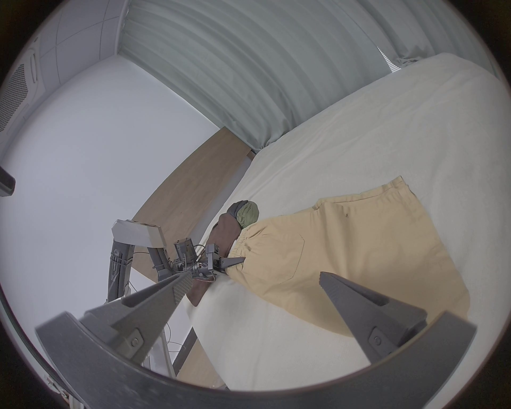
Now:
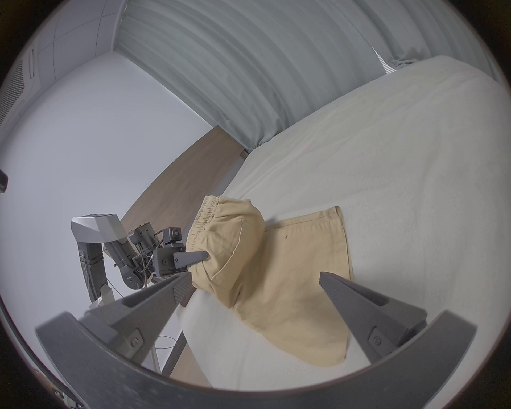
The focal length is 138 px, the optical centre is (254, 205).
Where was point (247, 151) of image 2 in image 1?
[255, 151]
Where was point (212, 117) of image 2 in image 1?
[218, 118]
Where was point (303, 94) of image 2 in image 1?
[309, 94]
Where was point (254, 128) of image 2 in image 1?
[260, 129]
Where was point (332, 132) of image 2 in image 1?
[340, 132]
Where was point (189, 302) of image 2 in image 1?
[200, 302]
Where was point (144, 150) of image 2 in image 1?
[152, 152]
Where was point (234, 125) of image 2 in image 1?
[240, 125]
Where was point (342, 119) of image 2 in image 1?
[350, 120]
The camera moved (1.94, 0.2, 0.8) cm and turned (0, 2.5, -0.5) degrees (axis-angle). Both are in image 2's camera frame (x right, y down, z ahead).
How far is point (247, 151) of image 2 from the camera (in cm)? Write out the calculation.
Match in image 1: (255, 151)
Lens distortion: small
With the camera's turn undone = (255, 151) rotated by (0, -2.5, 0.5) degrees = (249, 151)
Disparity in x = 249 - 247 = 2 px, too small to triangulate
Depth by eye ~ 144.5 cm
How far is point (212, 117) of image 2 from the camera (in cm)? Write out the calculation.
Match in image 1: (218, 118)
Lens distortion: too large to triangulate
Depth by eye ~ 123.7 cm
